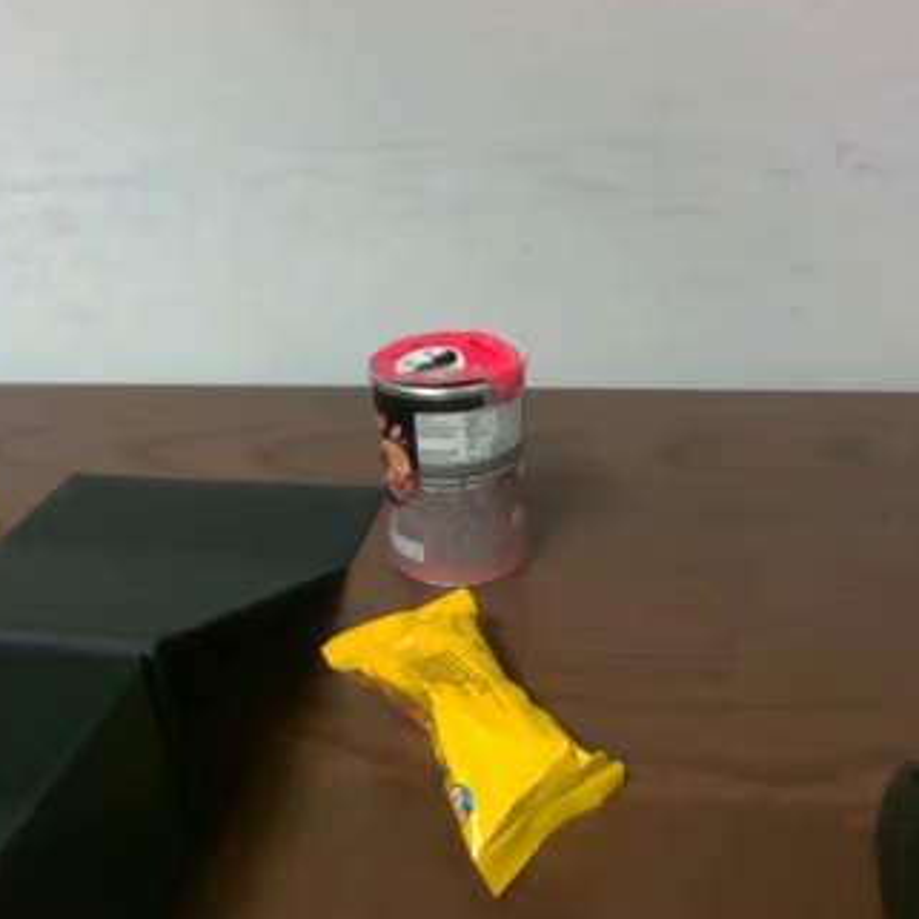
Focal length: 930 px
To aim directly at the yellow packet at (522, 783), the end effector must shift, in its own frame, down.
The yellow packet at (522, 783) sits 0.21 m from the gripper's fingertips.
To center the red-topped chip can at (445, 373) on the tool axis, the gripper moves 0.01 m right and 0.05 m down.
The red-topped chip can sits 0.40 m from the camera.
